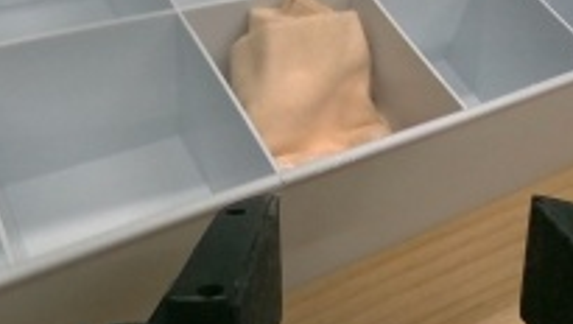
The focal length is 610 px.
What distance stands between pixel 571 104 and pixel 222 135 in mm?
102

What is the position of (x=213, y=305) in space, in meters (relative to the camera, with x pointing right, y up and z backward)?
(-0.008, -0.017, -0.070)

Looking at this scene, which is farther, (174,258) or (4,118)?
(4,118)

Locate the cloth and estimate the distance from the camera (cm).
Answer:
[308, 79], 18.9 cm

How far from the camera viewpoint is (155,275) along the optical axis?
114 millimetres

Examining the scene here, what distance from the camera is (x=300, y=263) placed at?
0.576 feet

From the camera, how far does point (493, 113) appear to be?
0.146 m

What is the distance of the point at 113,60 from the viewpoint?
7.23 inches

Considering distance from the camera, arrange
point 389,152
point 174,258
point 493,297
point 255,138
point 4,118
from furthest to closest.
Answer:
point 493,297
point 4,118
point 255,138
point 389,152
point 174,258

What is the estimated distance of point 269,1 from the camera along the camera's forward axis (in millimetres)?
194

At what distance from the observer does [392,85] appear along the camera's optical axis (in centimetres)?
20.2

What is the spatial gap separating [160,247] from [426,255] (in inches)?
5.04

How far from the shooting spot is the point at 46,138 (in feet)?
0.636

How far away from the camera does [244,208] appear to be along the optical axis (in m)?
0.095

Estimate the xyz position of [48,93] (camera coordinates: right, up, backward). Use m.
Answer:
(-0.067, 0.019, -0.182)

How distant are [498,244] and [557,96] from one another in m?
0.074

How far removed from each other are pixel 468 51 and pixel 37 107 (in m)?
0.167

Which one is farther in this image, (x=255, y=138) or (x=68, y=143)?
(x=68, y=143)
